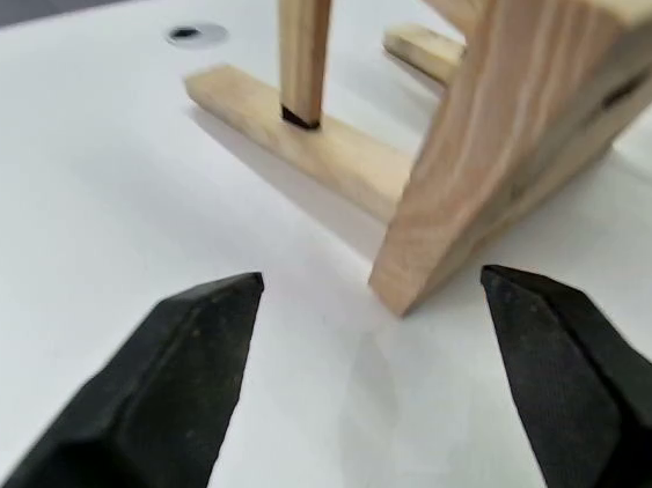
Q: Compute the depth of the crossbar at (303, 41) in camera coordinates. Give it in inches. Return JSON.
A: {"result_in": 7.6}
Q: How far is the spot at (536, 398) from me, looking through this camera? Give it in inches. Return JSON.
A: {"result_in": 2.7}
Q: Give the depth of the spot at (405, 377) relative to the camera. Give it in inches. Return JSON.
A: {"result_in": 5.8}
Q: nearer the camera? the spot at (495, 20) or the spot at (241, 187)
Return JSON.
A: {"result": "spot at (495, 20)"}
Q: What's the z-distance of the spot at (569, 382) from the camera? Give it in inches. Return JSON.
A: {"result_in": 2.3}
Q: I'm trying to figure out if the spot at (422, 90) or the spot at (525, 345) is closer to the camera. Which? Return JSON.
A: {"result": "spot at (525, 345)"}
